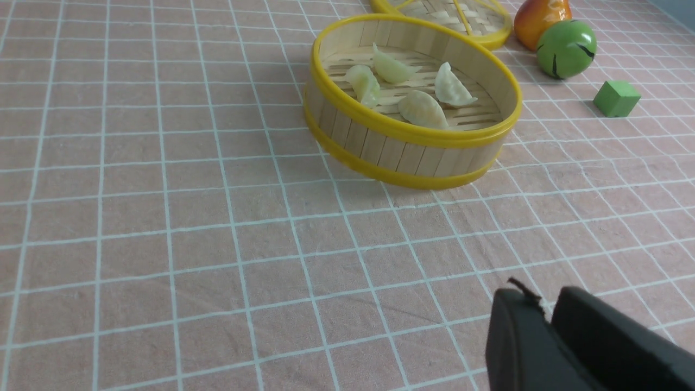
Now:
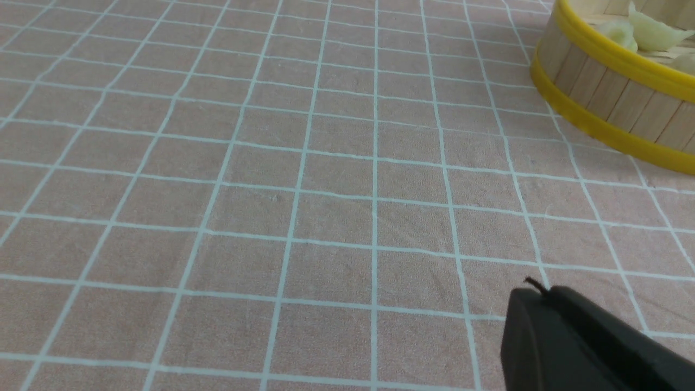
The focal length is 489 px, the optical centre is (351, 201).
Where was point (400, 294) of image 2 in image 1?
[201, 358]
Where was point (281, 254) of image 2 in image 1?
[90, 350]
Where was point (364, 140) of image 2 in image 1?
[156, 214]
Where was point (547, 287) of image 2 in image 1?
[317, 316]
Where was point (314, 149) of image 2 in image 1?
[108, 234]
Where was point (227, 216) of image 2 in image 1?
[31, 326]
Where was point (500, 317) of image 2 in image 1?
[282, 354]
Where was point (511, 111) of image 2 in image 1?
[288, 155]
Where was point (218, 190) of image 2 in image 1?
[18, 300]
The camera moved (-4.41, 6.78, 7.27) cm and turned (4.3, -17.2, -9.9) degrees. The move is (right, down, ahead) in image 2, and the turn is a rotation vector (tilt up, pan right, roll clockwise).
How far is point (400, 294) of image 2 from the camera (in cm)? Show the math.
Match in image 1: (201, 358)
Lens distortion: small
Corrected for the turn = (201, 358) rotated by (-4.3, 17.2, 9.9) degrees = (323, 375)
Parallax in y = 375 - 294 = 81 px
Pixels from centre = 375 - 201 = 174 px
Depth = (focal length * move down - pixels from centre * move ahead) / parallax = (489 * 6.78 - 174 * 7.27) / 81 = (3315.42 - 1264.98) / 81 = 2050.44 / 81 = 25.3 cm
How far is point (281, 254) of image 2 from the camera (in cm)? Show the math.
Match in image 1: (90, 350)
Lens distortion: small
Corrected for the turn = (90, 350) rotated by (-4.3, 17.2, 9.9) degrees = (231, 341)
Parallax in y = 341 - 254 = 87 px
Pixels from centre = 341 - 201 = 140 px
Depth = (focal length * move down - pixels from centre * move ahead) / parallax = (489 * 6.78 - 140 * 7.27) / 87 = (3315.42 - 1017.8) / 87 = 2297.62 / 87 = 26.4 cm
